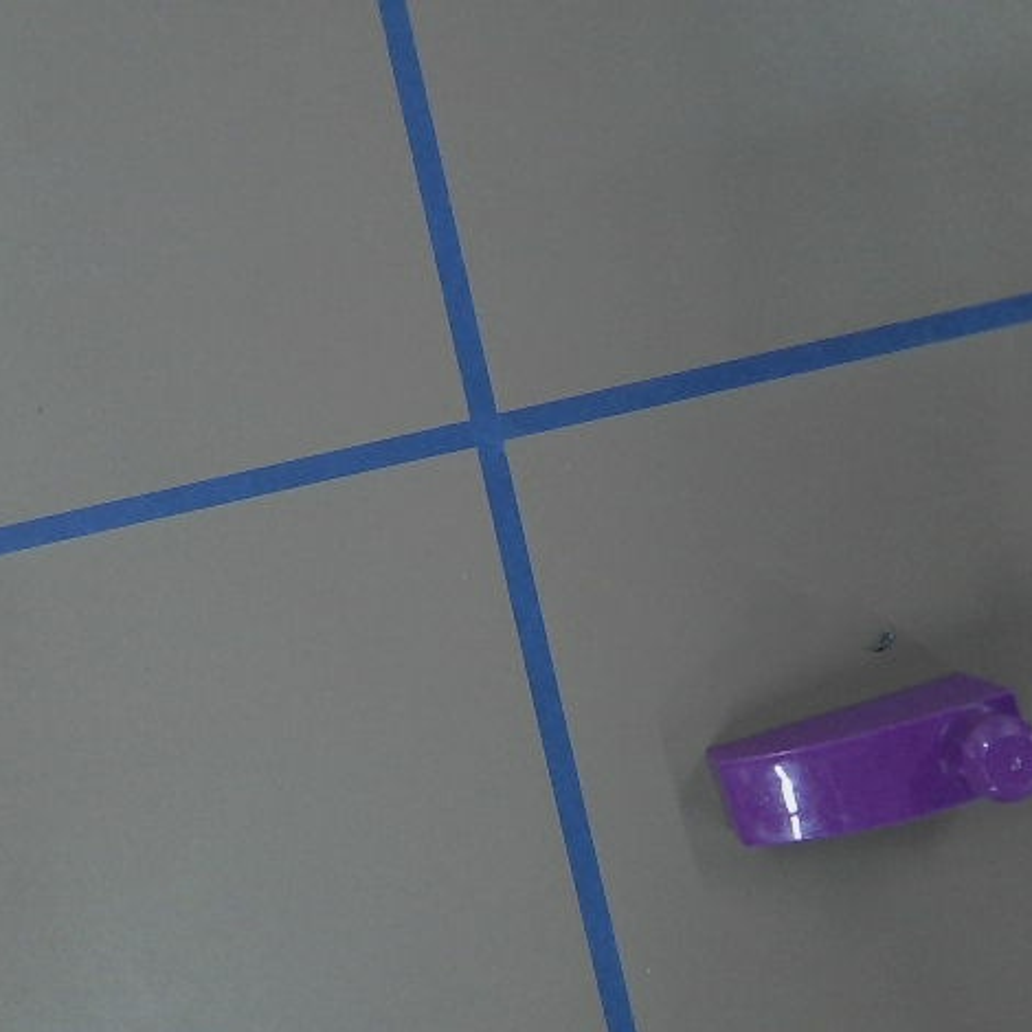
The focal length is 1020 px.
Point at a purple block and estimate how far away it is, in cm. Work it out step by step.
Position in the image: (879, 760)
Opposite edges: (868, 701), (894, 826)
Size in the image = √((894 − 868)² + (826 − 701)²) = 128 px
Physical size ≈ 4.4 cm
Depth = focal length × physical size / size in the image = 1020 × 4.4 / 128 = 35.1 cm
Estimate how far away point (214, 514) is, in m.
0.39
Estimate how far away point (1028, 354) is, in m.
0.38
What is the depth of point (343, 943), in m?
0.38
